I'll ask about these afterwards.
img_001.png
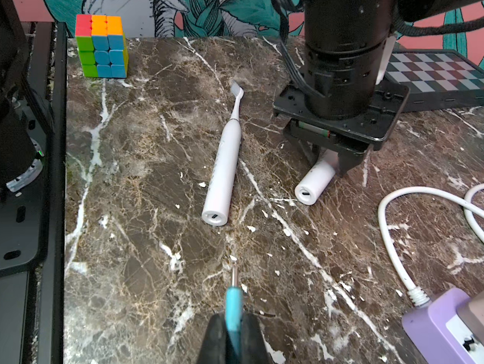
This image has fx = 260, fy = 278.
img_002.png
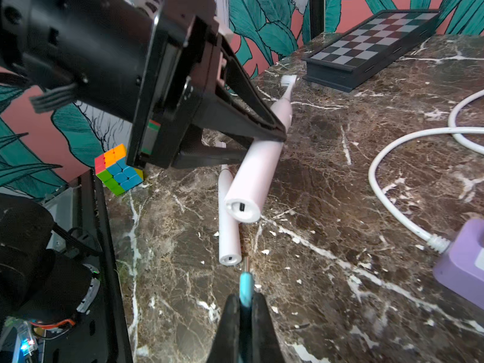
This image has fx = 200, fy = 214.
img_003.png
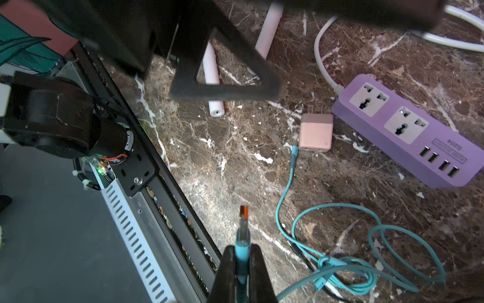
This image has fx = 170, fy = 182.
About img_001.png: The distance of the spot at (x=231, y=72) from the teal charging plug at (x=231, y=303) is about thirty-nine centimetres.
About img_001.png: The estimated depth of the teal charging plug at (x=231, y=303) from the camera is nine centimetres.
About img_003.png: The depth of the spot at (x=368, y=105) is twenty-two centimetres.
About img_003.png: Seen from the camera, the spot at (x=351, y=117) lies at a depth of twenty-three centimetres.
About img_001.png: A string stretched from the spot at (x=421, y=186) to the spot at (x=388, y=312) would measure sixteen centimetres.
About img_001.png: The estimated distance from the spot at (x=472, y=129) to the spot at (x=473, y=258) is twenty-six centimetres.
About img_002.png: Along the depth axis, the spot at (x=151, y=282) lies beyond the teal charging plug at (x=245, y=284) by fifteen centimetres.
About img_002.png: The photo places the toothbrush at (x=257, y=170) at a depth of thirteen centimetres.
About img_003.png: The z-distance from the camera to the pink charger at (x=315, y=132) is twenty-three centimetres.
